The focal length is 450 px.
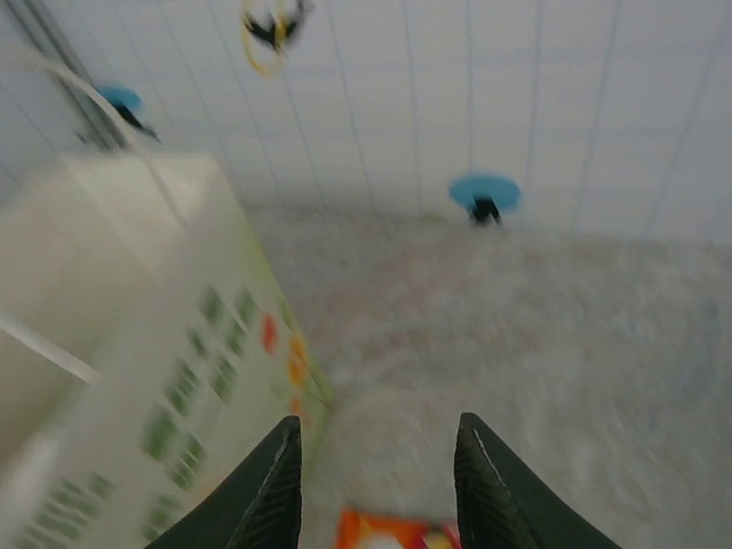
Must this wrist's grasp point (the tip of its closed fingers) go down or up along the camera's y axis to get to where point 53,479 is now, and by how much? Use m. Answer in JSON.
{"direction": "down", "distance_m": 0.030}

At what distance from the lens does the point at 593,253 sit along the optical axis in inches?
19.33

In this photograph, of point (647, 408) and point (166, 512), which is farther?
point (647, 408)

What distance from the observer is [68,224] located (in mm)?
273

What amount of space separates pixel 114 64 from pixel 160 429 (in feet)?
1.983

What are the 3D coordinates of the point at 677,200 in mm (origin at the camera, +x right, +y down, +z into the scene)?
(327, -79, 472)

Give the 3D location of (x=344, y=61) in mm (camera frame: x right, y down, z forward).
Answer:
(-28, -236, 491)

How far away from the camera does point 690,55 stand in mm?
377

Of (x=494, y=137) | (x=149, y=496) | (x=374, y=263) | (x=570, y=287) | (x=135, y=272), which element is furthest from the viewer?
(x=374, y=263)

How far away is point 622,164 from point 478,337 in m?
0.239

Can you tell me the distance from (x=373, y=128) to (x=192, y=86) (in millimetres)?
254

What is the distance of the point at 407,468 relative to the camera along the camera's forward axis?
36.9 centimetres

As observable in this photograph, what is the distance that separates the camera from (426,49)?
45.2 centimetres

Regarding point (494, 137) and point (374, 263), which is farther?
point (374, 263)

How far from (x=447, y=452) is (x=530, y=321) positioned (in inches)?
6.16

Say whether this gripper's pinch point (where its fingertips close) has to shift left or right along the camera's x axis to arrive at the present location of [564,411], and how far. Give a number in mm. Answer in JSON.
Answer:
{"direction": "right", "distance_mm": 162}

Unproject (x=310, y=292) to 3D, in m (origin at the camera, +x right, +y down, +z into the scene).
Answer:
(-0.071, 0.020, 0.532)

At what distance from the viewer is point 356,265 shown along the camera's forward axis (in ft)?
1.797

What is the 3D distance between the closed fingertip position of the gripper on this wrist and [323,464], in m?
0.320

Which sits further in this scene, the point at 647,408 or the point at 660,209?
the point at 660,209

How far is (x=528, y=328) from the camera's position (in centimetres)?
44.0

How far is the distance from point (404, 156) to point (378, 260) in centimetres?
13.3

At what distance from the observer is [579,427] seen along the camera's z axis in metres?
0.366

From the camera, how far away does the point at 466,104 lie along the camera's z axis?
47.9 cm

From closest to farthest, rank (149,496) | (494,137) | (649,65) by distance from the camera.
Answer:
(149,496)
(649,65)
(494,137)

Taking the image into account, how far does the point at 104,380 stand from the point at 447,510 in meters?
0.278

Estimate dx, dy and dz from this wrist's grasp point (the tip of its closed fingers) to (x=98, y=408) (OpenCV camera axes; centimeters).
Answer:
(-9.9, 1.3, 6.4)
